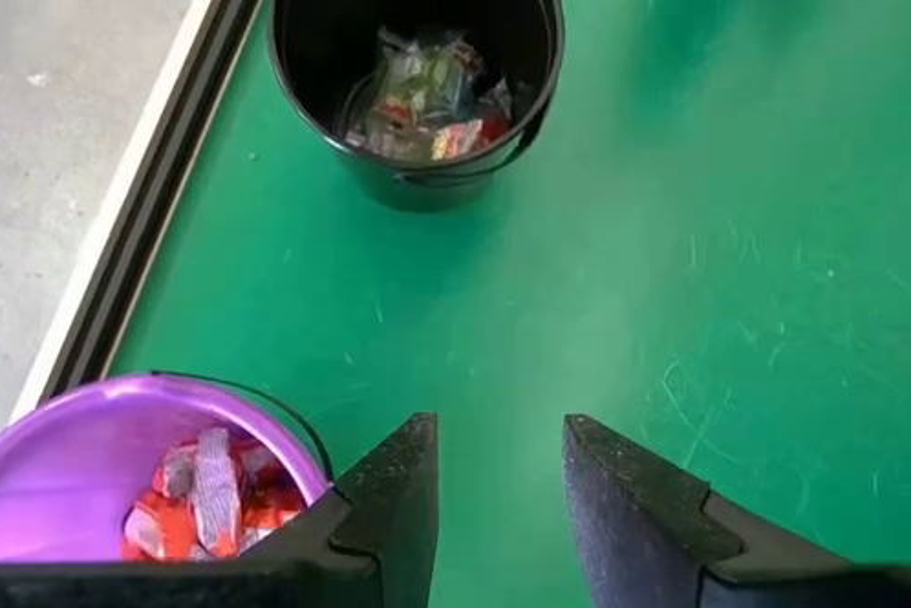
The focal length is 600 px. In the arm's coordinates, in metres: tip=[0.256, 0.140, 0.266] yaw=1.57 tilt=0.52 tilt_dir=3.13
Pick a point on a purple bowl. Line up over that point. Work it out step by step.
Purple bowl: pixel (42, 486)
Spot straight below the gripper: (465, 440)
Gap right in the image ≈ -0.196 m
Gap up in the image ≈ -0.021 m
Image right, in the arm's axes = (cos(yaw), sin(yaw)) = (cos(1.57), sin(1.57)) = (0.001, 1.000)
Image up, in the arm's axes = (-sin(yaw), cos(yaw)) = (-1.000, 0.001)
Move = gap right × image right + gap up × image up = -0.196 × (0.001, 1.000) + (-0.021) × (-1.000, 0.001) = (0.021, -0.196) m
Goal = tip + move = (0.256, 0.140) + (0.021, -0.196) = (0.277, -0.056) m
Length of the move = √(0.021² + (-0.196)²) = 0.197 m
Lined up to begin with (within 0.02 m)? 0.197 ≥ 0.02, so no
